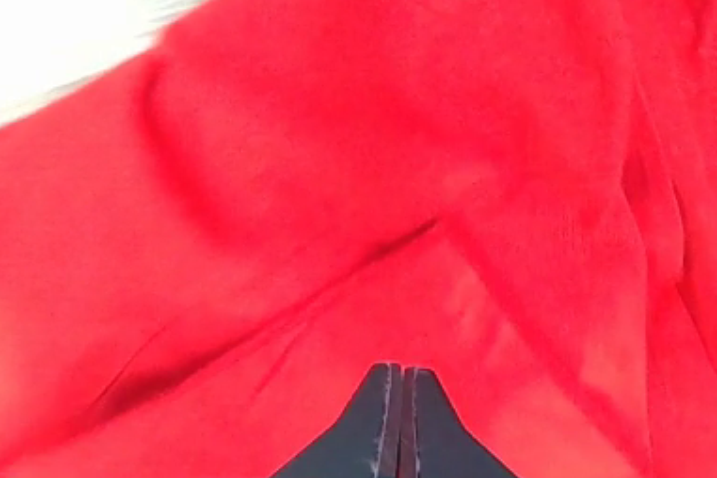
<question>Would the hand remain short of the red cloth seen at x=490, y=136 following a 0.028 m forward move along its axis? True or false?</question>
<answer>True</answer>
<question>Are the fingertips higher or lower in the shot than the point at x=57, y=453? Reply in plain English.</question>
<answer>The fingertips are higher in the shot.</answer>
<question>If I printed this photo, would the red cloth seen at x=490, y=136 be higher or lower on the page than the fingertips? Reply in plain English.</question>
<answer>In the photo, the red cloth seen at x=490, y=136 appears higher than the fingertips.</answer>
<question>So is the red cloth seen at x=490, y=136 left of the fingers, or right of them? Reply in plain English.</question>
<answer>To center on the red cloth seen at x=490, y=136, the arm must translate right.</answer>
